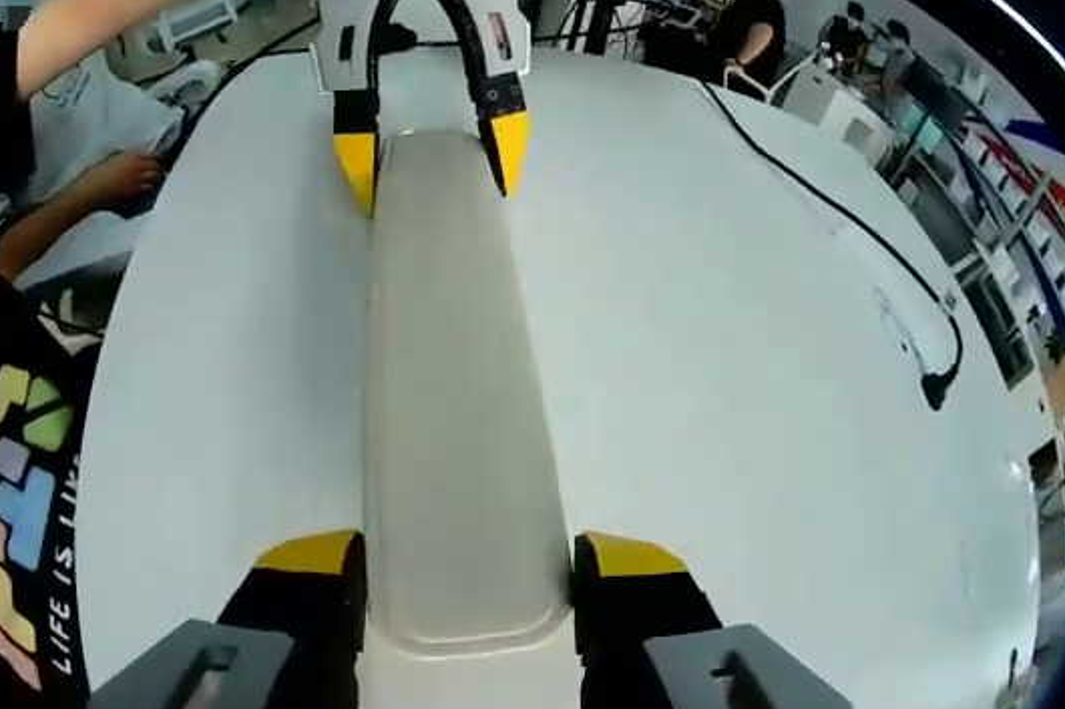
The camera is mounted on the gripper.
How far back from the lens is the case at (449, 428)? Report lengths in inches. Roughly 4.8 inches from the viewpoint.
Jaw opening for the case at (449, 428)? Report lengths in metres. 0.055 metres
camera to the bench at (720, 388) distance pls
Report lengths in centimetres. It's roughly 18.7 centimetres from the lens.
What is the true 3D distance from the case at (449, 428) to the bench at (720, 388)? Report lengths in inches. About 5.8 inches.
